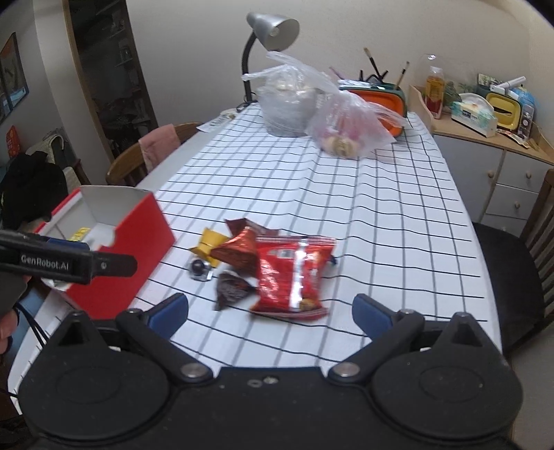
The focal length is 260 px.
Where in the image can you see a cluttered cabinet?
(491, 145)

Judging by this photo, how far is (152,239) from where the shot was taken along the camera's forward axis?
1.255ft

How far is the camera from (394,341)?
2.68 inches

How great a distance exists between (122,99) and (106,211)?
3.453m

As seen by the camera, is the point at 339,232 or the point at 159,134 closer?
the point at 339,232

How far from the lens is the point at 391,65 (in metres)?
0.755

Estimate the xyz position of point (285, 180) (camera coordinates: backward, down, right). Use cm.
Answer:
(-53.3, -11.7, 2.8)

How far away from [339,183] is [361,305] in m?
0.420

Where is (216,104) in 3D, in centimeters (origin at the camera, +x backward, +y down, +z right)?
(-108.1, -61.9, -26.0)

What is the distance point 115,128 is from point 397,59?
3.413 metres

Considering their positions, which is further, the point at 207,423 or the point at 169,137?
the point at 169,137

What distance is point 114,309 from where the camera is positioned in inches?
12.47

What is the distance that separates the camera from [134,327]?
0.074 meters

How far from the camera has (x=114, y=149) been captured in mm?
2791

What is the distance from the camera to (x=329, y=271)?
0.344 metres

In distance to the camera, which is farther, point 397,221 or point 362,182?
point 362,182

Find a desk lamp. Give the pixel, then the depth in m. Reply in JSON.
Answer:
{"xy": [270, 31], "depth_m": 0.573}

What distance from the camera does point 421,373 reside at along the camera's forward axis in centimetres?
4.9

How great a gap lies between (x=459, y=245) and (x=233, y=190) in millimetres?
448
